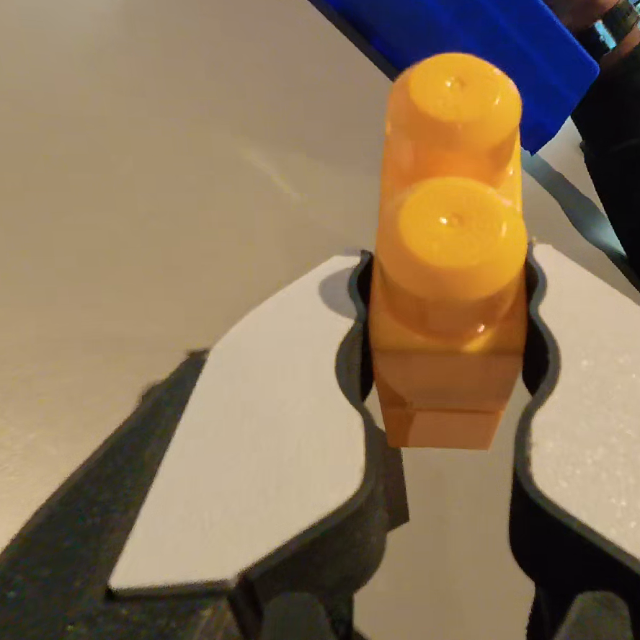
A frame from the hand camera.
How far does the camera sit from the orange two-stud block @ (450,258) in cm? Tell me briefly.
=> 9.3cm or so.
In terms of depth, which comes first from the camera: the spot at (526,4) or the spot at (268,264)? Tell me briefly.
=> The spot at (268,264) sits closer.
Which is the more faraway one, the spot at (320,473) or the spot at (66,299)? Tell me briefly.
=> The spot at (66,299) is further.
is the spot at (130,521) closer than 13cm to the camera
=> yes
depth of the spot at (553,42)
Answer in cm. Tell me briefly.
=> 35.2cm from the camera.
